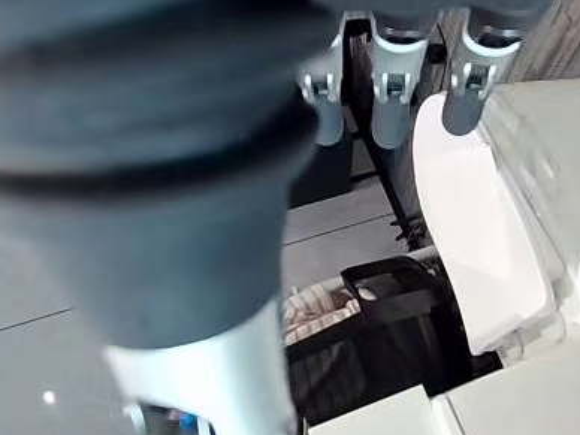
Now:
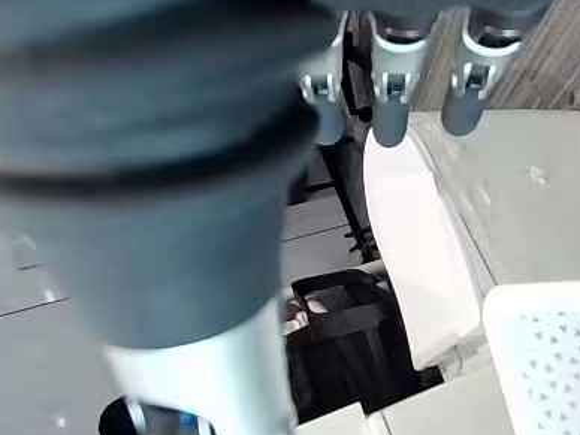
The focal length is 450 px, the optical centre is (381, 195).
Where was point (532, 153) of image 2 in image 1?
out of view
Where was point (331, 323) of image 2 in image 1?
[382, 310]
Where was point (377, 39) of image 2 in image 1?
on the gripper
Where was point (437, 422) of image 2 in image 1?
[506, 403]
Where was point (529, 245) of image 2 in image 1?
out of view
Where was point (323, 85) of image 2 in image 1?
on the gripper
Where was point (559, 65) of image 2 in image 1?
out of view
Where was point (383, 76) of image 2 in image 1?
on the gripper
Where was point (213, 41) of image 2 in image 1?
on the gripper
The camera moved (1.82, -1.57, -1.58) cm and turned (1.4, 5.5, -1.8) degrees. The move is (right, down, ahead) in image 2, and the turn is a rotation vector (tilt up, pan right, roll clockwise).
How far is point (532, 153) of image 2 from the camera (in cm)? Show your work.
In image 1: out of view, so can't triangulate
Depth by eye ≈ 74.8 cm
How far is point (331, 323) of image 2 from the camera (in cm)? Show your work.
In image 1: (382, 310)
Lens distortion: small
With the camera's turn undone = (382, 310) rotated by (-1.4, -5.5, 1.8) degrees = (335, 322)
Parallax in x = 335 − 331 = 4 px, too small to triangulate
Depth by eye ≈ 111.3 cm
